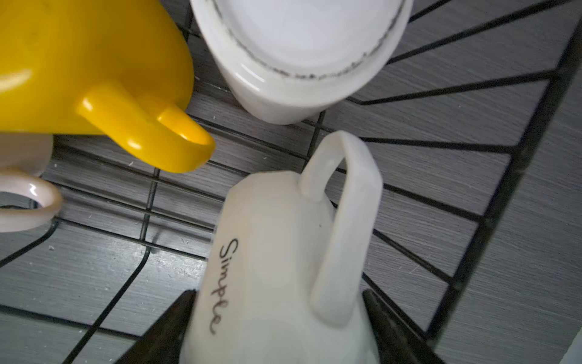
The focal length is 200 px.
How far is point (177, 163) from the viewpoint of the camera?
84 millimetres

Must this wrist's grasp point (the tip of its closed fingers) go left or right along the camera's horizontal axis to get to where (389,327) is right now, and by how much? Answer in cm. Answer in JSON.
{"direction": "right", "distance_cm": 4.3}

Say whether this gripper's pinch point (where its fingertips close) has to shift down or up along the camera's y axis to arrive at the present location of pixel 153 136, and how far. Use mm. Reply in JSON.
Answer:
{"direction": "up", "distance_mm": 67}

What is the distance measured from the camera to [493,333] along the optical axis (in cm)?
23.6

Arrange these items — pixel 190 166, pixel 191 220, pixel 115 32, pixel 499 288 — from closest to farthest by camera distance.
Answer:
pixel 115 32 → pixel 190 166 → pixel 191 220 → pixel 499 288

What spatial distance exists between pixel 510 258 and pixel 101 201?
0.412 meters

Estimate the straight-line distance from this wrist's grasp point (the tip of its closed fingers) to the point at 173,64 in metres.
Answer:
0.120

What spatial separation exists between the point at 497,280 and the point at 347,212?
284 millimetres

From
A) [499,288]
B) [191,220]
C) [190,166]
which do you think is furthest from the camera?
[499,288]

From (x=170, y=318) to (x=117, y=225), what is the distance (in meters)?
0.149

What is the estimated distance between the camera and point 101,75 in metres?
0.066

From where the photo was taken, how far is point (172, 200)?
0.589ft

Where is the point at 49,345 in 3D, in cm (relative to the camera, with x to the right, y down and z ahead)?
(-22.4, 14.9, 19.9)

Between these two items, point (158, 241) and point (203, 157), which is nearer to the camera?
point (203, 157)

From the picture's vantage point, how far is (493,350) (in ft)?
0.792

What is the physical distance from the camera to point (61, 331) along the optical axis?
197mm

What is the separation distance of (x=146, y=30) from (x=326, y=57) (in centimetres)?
7.0

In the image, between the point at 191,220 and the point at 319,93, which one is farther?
the point at 191,220

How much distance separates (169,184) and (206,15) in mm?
138

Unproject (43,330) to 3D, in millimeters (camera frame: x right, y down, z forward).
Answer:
(-226, 133, 196)

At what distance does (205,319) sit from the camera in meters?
0.070

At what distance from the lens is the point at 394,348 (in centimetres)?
7.1

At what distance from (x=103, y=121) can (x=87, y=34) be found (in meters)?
0.024

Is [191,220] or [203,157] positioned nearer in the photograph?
[203,157]

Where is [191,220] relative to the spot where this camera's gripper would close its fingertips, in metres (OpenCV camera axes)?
(-0.077, -0.019, 0.090)

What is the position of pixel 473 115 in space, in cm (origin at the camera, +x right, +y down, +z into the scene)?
(18.3, -6.0, 18.9)

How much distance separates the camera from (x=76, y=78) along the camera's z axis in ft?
0.200
